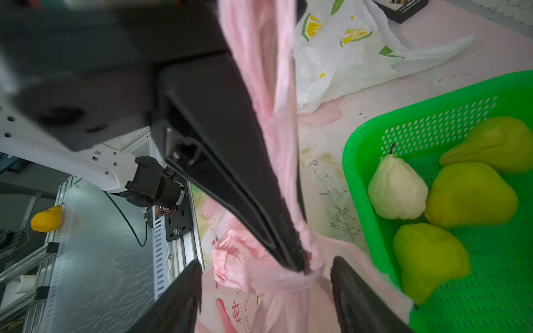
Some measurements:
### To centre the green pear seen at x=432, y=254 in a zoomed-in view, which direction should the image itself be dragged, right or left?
Left

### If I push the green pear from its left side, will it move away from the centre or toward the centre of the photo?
Away from the centre

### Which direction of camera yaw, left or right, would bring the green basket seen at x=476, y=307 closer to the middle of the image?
Right

